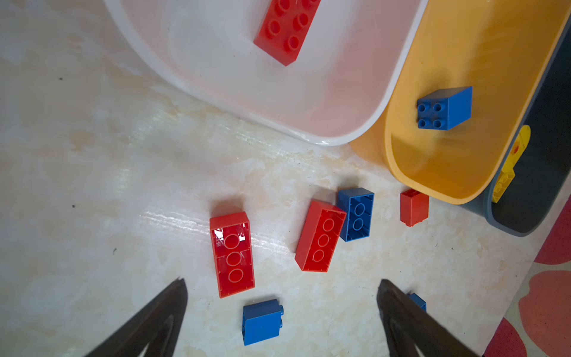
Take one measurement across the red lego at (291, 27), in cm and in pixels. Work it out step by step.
Actual span ≈ 3.1 cm
Edges: (266, 17), (306, 34)
Span in pixels = √((306 − 266)² + (34 − 17)²) = 43 px
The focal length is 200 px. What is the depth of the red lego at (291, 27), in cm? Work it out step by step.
Depth = focal length × actual span / span in pixels = 200 × 3.1 / 43 = 14.4 cm
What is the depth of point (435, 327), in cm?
6.4
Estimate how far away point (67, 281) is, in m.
0.15
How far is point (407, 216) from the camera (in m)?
0.26
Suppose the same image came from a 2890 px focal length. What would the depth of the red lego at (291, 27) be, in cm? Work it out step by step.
Depth = focal length × actual span / span in pixels = 2890 × 3.1 / 43 = 208.3 cm
